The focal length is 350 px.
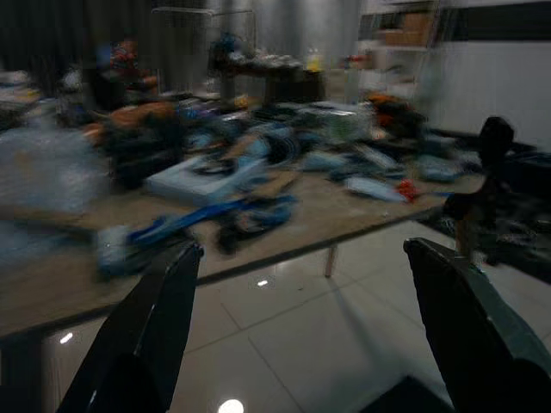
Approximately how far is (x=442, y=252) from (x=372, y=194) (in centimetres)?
46.4

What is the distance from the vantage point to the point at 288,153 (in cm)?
66.5

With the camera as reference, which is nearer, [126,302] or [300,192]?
[126,302]

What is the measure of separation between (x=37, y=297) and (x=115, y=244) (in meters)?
0.081

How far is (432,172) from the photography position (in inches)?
24.61

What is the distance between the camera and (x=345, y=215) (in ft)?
1.587

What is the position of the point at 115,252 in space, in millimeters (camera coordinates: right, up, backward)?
(-159, -48, -343)

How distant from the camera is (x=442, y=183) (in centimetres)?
62.0

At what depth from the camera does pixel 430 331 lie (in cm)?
8.8

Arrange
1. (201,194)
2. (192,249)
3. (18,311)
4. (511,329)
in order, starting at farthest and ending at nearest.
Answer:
(201,194)
(18,311)
(192,249)
(511,329)

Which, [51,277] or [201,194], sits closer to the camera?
[51,277]

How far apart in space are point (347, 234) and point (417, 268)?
13.57 inches

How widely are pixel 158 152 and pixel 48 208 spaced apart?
194mm

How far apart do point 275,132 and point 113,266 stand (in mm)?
436

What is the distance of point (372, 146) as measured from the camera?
0.766 metres

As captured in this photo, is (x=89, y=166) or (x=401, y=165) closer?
(x=89, y=166)

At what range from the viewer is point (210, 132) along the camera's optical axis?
0.767 meters

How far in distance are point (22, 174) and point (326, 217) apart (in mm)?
375

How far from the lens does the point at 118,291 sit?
0.309 metres

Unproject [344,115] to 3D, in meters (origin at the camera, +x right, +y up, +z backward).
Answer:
(0.149, 0.196, -0.777)

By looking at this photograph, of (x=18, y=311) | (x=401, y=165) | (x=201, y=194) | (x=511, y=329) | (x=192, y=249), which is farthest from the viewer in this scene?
(x=401, y=165)

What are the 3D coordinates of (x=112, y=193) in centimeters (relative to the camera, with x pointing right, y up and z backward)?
(-23.2, 1.5, -49.0)

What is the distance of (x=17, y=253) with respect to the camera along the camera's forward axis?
34.3 cm
